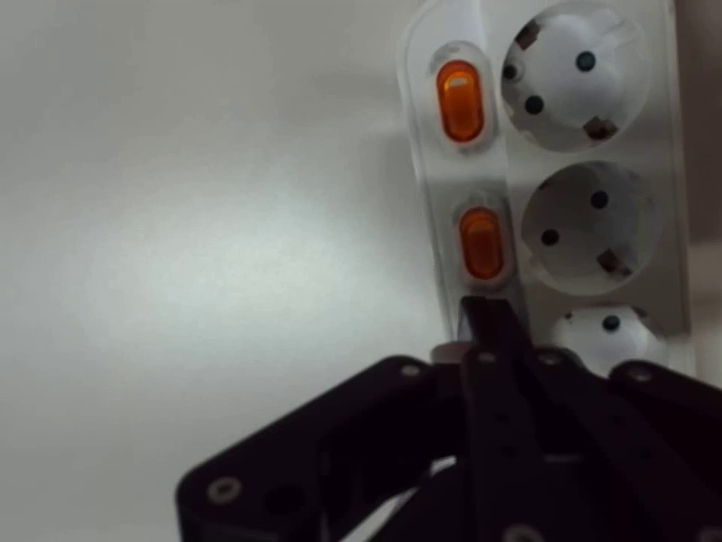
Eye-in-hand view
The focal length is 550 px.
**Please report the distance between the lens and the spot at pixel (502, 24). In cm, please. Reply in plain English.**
Close to 15.0 centimeters.

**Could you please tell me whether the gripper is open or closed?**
The gripper appears to be closed, with its dark fingers brought together.

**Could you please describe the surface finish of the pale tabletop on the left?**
Smooth and plain, with a soft sheen

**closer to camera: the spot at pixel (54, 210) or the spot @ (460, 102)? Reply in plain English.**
The spot @ (460, 102), by the look of it.

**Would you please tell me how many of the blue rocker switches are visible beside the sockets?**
The visible switches are actually orange rather than blue, and two of them can be clearly seen.

